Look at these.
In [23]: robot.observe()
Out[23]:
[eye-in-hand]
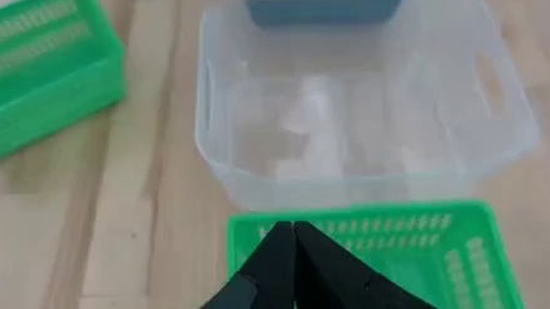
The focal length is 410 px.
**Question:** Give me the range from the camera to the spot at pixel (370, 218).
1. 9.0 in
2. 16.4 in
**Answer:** 1. 9.0 in

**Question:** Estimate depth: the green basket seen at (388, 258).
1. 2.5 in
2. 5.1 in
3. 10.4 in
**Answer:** 3. 10.4 in

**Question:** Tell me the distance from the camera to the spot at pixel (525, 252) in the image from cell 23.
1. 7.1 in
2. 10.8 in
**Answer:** 2. 10.8 in

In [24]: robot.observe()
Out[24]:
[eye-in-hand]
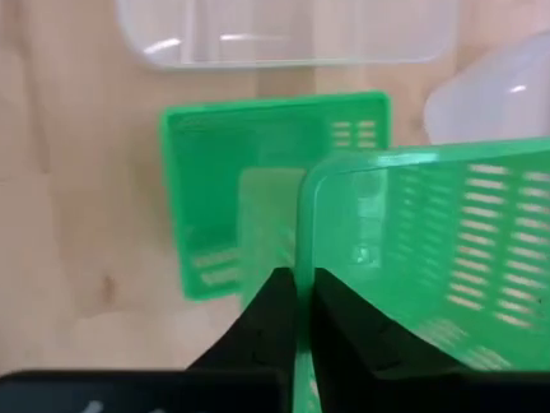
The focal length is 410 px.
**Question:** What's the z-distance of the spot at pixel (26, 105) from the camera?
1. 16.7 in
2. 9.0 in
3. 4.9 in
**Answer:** 2. 9.0 in

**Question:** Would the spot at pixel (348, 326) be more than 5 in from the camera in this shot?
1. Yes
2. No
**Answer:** 2. No

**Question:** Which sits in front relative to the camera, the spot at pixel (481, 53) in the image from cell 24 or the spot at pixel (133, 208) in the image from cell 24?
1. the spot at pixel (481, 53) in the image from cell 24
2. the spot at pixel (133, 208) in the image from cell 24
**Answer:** 2. the spot at pixel (133, 208) in the image from cell 24

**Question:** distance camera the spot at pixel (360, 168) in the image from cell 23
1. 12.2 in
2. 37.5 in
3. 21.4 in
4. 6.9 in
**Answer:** 1. 12.2 in

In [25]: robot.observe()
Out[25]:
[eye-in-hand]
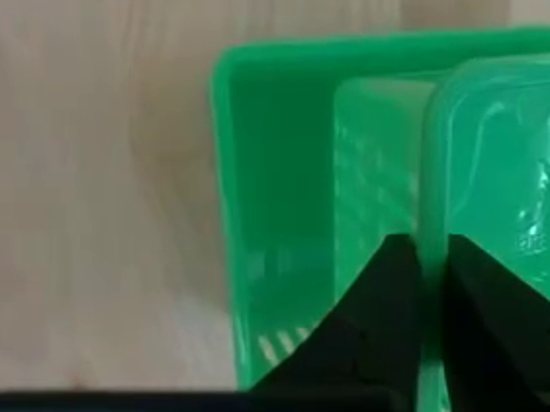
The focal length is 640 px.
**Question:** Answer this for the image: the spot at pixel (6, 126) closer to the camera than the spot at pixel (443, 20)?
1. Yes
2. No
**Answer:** 1. Yes

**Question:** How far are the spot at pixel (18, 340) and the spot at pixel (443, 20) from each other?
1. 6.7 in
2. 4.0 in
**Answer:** 1. 6.7 in

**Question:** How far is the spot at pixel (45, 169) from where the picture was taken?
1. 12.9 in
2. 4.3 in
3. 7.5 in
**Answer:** 3. 7.5 in

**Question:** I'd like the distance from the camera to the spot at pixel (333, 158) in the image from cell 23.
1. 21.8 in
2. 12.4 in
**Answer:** 2. 12.4 in

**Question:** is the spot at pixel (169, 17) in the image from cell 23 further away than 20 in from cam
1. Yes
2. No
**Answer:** 2. No

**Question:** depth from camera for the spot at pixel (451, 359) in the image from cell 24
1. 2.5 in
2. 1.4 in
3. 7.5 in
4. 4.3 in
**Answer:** 1. 2.5 in

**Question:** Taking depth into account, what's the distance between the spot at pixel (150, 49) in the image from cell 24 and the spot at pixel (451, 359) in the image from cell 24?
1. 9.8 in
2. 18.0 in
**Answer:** 1. 9.8 in

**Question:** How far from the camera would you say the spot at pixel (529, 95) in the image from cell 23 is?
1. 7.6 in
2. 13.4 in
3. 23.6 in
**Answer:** 2. 13.4 in

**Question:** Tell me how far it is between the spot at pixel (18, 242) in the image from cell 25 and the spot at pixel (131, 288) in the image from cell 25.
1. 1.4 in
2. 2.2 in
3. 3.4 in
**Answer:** 1. 1.4 in

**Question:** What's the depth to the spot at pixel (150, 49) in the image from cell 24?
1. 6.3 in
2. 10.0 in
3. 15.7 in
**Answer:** 2. 10.0 in

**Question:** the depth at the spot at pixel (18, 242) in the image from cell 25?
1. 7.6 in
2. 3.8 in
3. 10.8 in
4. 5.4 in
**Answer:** 1. 7.6 in

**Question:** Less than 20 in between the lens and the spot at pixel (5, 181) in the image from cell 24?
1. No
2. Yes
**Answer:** 2. Yes

